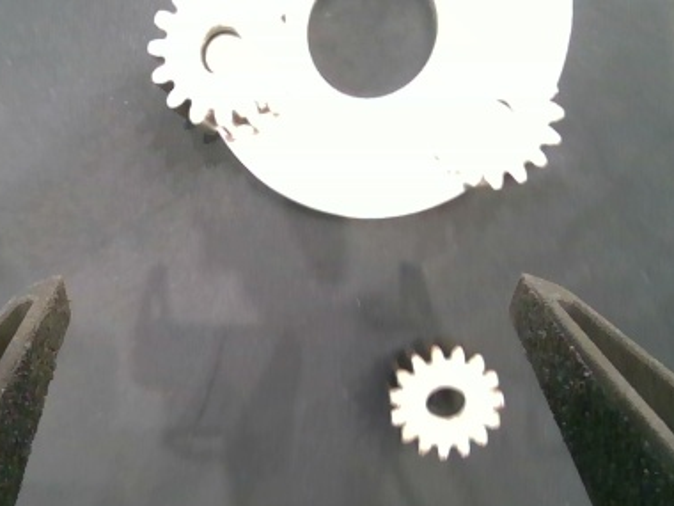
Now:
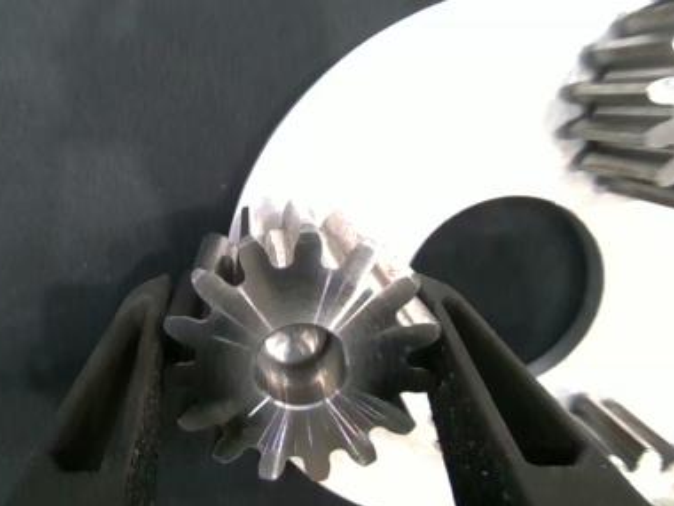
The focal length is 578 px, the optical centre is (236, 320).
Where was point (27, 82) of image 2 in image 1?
out of view
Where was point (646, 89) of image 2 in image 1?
out of view
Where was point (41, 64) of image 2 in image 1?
out of view
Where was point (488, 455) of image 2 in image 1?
on the gripper
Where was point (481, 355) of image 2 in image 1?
on the gripper
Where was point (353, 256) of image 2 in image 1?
out of view
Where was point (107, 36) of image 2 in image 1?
out of view
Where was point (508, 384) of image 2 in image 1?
on the gripper
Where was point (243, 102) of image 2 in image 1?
out of view
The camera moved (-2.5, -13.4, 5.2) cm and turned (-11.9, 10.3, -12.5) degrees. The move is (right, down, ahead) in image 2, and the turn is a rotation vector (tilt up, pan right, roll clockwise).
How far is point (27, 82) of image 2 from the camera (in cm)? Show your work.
Match in image 1: out of view, so can't triangulate
Depth ≈ 13.2 cm
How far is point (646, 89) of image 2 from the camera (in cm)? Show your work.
Match in image 1: out of view, so can't triangulate
Depth ≈ 10.5 cm
